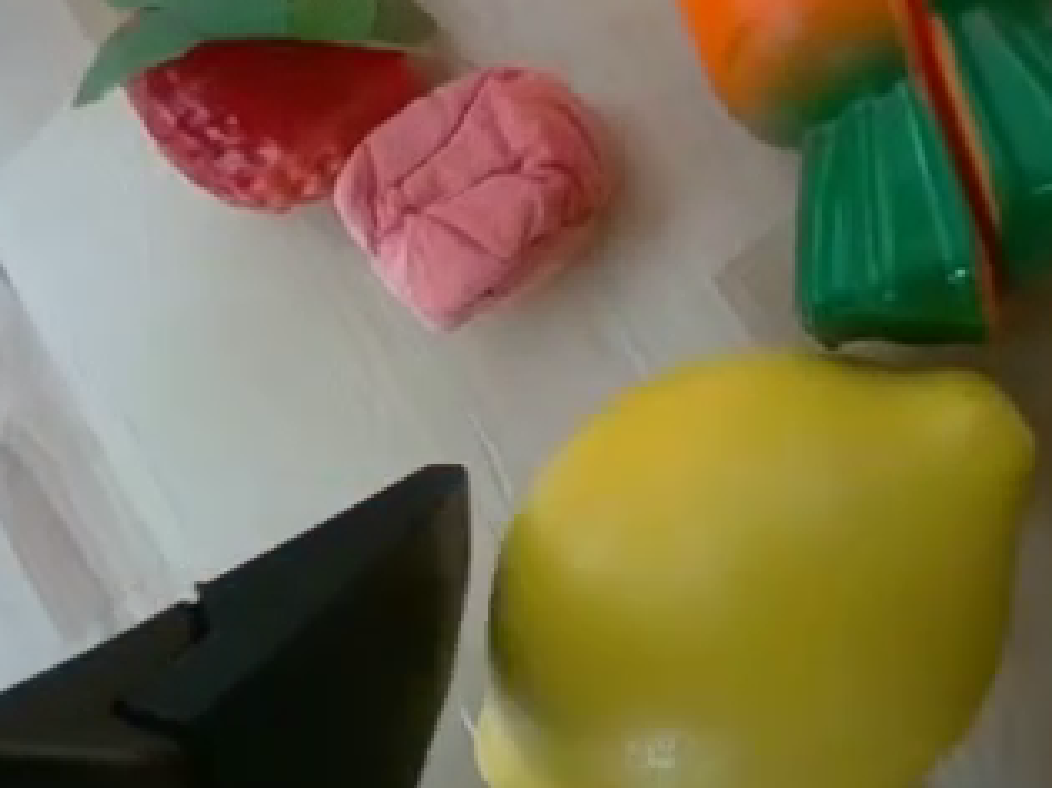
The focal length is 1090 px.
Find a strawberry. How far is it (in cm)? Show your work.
Position in the image: (258, 65)
Opposite edges: (117, 32), (417, 43)
Size in pixels = √((417 - 117)² + (43 - 32)²) = 300 px
Real size ≈ 3.4 cm
Distance = focal length · real size / size in pixels = 1090 · 3.4 / 300 = 12.4 cm
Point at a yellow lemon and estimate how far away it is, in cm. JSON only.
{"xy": [756, 599], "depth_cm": 9.7}
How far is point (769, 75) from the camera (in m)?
0.10
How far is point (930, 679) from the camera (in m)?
0.10
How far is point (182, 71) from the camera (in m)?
0.12
